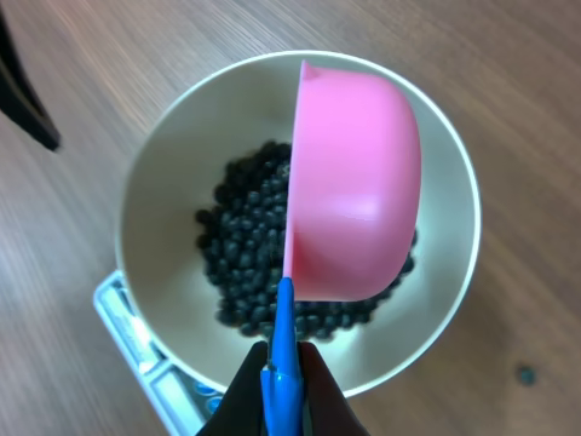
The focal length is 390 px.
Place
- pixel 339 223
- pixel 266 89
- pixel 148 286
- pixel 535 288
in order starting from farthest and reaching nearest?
pixel 535 288 > pixel 266 89 > pixel 148 286 > pixel 339 223

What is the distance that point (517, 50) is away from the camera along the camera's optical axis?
0.29 meters

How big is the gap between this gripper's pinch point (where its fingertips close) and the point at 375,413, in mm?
180

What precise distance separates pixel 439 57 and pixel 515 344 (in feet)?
0.69

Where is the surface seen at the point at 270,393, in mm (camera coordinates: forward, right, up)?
(67, -3, -30)

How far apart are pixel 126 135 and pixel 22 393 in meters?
0.21

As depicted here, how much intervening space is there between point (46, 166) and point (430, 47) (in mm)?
333

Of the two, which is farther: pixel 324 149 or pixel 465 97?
pixel 465 97

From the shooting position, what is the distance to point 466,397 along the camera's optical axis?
0.780ft

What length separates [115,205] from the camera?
1.023 ft

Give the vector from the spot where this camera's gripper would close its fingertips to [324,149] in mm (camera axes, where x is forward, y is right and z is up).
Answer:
(11, 11, 53)

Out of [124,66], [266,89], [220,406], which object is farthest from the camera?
[124,66]

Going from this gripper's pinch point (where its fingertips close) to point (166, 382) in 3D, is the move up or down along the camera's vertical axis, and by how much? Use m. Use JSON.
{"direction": "down", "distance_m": 0.072}

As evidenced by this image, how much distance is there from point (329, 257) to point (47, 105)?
1.156 feet

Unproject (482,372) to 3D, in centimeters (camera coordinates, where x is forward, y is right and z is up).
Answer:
(24.0, 11.7, -9.4)

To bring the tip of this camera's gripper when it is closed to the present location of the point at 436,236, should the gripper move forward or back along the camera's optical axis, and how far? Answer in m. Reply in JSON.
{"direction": "forward", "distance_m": 0.108}

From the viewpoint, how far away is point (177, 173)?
0.22 metres

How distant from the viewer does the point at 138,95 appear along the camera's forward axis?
337mm

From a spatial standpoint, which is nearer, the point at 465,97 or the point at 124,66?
the point at 465,97

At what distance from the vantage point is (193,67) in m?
0.34

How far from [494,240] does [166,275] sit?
0.682 ft

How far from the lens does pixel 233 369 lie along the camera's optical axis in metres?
0.18

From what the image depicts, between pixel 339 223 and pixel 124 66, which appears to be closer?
pixel 339 223

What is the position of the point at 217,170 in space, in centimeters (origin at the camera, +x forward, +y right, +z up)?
(24.3, -4.6, 3.0)

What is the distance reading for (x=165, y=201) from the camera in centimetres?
21.9

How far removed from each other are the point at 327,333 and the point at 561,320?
14.8 centimetres

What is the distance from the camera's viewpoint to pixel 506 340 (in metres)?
0.24
